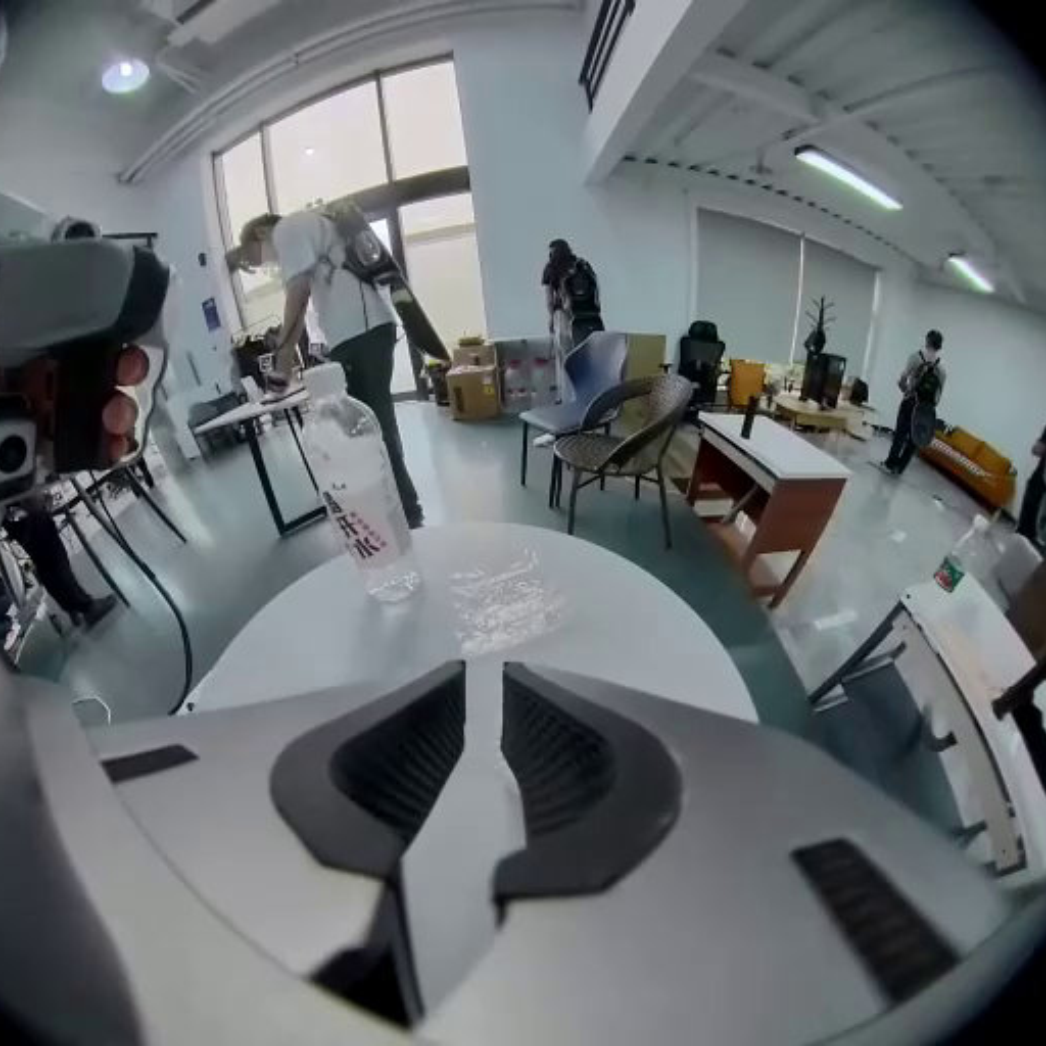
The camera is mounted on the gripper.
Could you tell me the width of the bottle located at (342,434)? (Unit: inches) Roughly 2.4 inches.
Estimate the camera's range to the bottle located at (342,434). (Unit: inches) 8.6 inches from the camera.
